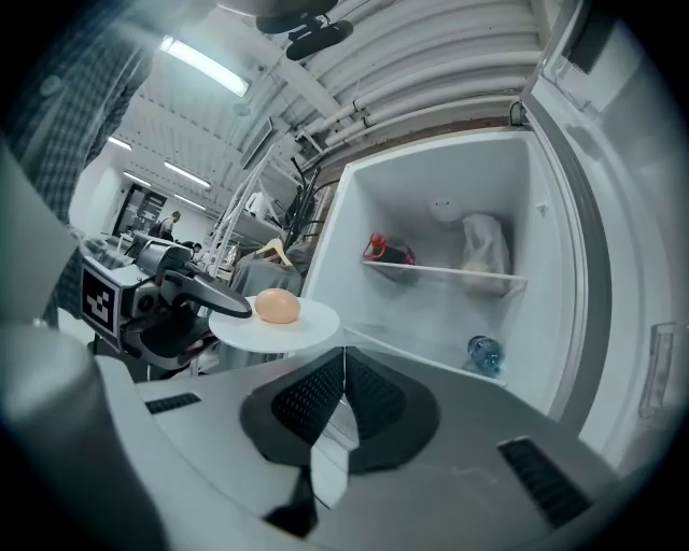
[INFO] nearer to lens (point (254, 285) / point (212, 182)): Point (254, 285)
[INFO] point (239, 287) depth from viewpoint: 71.8 cm
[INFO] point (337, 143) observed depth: 131.7 cm
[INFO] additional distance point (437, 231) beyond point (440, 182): 20.7 cm
